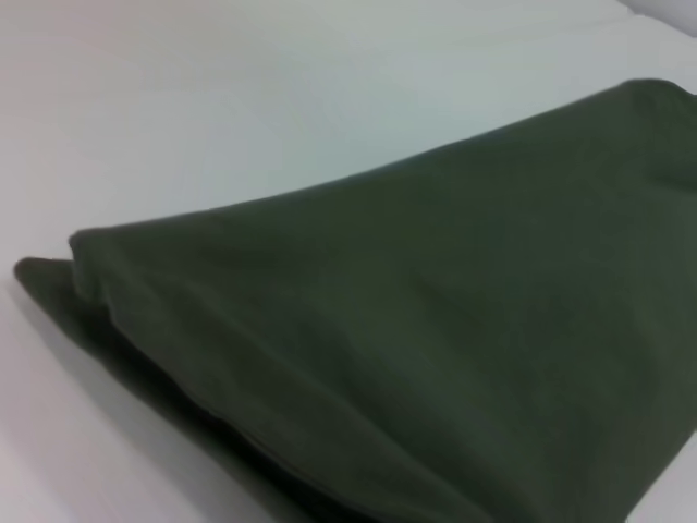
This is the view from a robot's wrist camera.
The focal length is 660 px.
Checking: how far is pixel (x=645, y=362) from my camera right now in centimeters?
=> 32.8 centimetres
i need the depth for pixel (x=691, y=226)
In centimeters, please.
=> 43.3 centimetres
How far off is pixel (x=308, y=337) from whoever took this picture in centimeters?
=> 27.9 centimetres
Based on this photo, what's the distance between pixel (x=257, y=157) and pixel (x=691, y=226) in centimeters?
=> 28.1 centimetres
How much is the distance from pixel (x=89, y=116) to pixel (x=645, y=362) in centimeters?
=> 32.7 centimetres
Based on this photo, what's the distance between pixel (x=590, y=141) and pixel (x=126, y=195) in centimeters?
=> 33.6 centimetres
